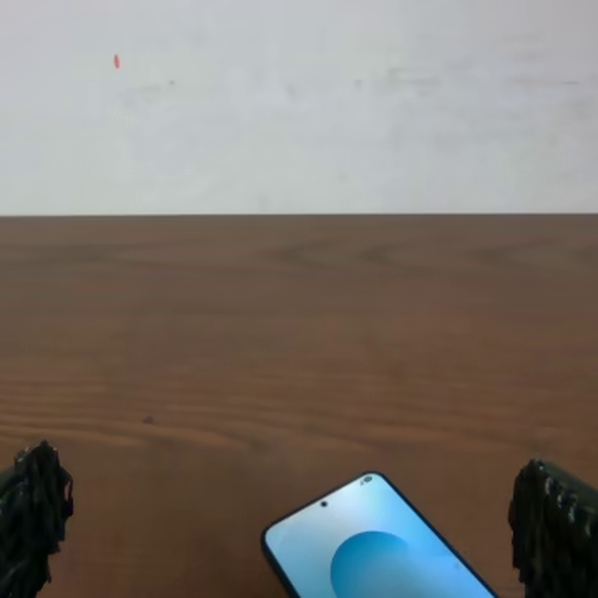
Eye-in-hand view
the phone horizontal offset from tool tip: Right 3.1 cm.
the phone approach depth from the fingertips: 10.5 cm.
